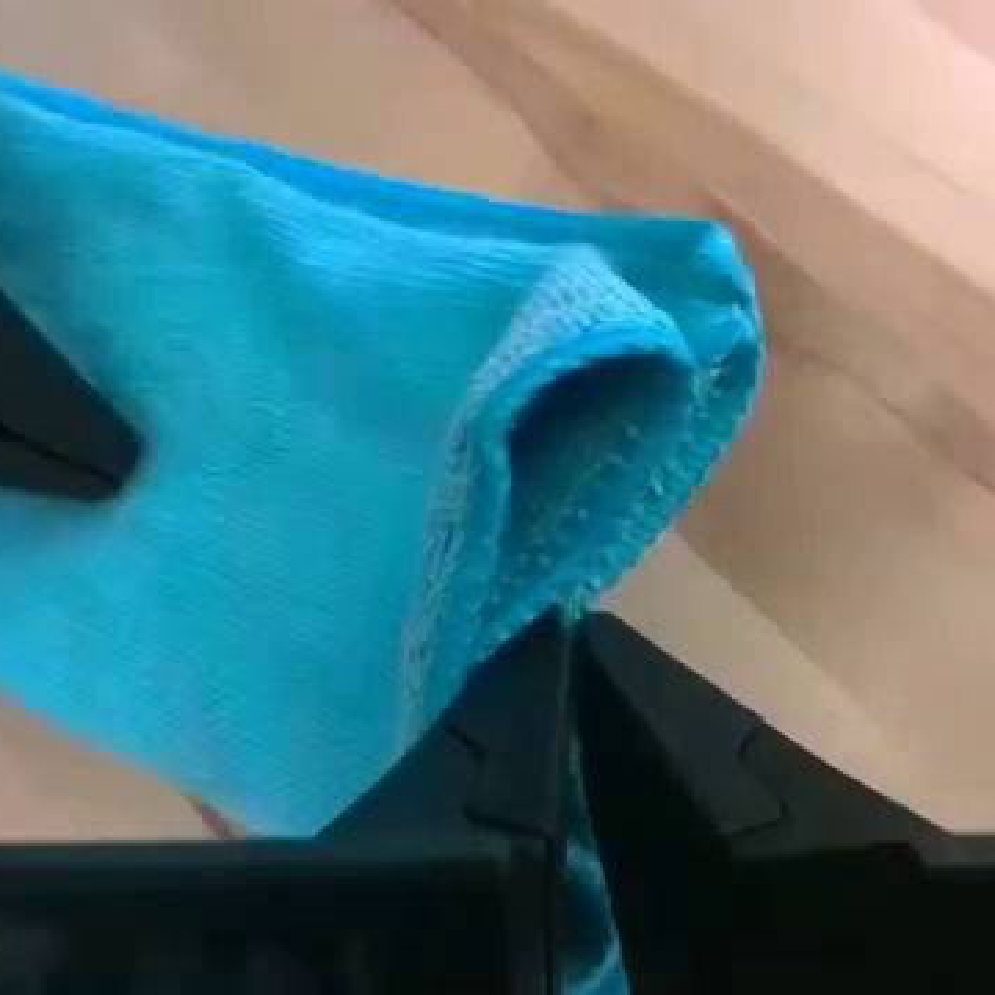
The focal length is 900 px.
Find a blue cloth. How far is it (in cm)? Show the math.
Position in the image: (429, 374)
Edges: (47, 715), (321, 165)
Size in pixels = √((321 − 47)² + (715 − 165)²) = 614 px
Real size ≈ 10.1 cm
Depth = focal length × real size / size in pixels = 900 × 10.1 / 614 = 14.8 cm
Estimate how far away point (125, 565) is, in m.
0.147
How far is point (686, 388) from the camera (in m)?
0.116
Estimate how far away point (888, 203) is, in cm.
13.9
